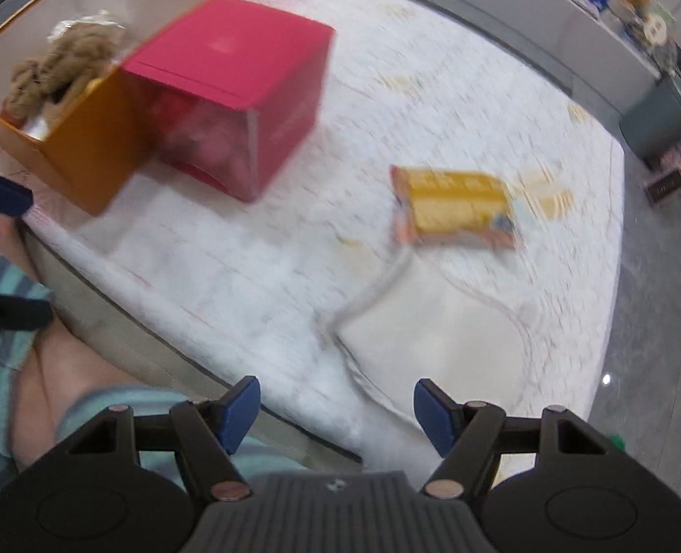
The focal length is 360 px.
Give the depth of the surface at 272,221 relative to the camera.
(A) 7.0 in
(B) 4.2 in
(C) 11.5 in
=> (C) 11.5 in
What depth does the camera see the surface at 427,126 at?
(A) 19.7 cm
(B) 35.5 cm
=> (B) 35.5 cm
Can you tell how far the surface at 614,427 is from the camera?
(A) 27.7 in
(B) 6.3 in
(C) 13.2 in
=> (A) 27.7 in
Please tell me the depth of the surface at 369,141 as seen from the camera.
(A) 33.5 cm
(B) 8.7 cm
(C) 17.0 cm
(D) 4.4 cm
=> (A) 33.5 cm
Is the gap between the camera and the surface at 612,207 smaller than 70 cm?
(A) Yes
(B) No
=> (A) Yes
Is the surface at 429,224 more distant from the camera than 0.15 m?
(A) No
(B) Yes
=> (B) Yes
